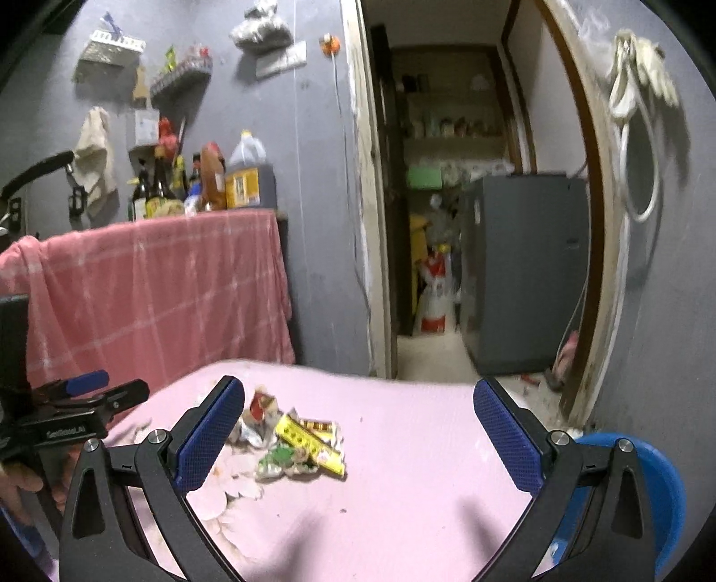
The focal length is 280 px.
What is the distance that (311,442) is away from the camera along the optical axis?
0.199 metres

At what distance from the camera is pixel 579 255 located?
0.828 metres

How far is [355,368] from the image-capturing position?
79.2cm

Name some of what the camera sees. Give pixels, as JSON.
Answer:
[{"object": "round blue plastic basin", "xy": [658, 493]}]

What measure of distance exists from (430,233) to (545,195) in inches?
32.29

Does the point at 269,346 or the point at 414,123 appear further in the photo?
the point at 414,123

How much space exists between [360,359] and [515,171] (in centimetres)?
162.0

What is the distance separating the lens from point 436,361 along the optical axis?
1294 mm

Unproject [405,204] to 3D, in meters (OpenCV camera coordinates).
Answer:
(0.276, -0.518, 1.443)

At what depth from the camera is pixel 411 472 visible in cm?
18.8

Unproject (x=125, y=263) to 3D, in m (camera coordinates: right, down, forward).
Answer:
(-0.312, -0.048, 0.275)

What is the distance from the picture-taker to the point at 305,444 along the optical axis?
195mm

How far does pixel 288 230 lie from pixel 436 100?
65.43 inches

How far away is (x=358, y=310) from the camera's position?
743 millimetres

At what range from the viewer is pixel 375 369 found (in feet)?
2.577

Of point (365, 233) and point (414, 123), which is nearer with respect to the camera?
point (365, 233)

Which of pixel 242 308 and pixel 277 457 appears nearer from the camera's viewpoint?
pixel 277 457

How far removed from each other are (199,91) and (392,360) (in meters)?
1.183
